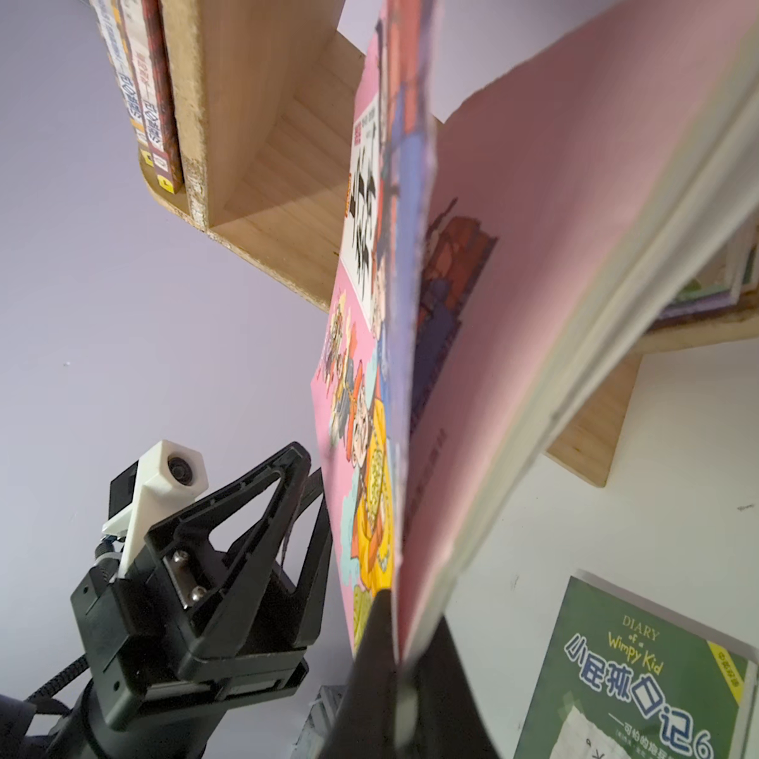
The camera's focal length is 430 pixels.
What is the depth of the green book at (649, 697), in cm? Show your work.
Actual size ≈ 15.1 cm
Edges: (542, 664), (747, 727)
Size in the image = √((747 − 542)² + (727 − 664)²) = 214 px
Depth = focal length × actual size ÷ size in the image = 430 × 15.1 ÷ 214 = 30.3 cm
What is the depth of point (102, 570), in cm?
20.2
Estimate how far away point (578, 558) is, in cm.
40.5
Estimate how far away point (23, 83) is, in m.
0.625
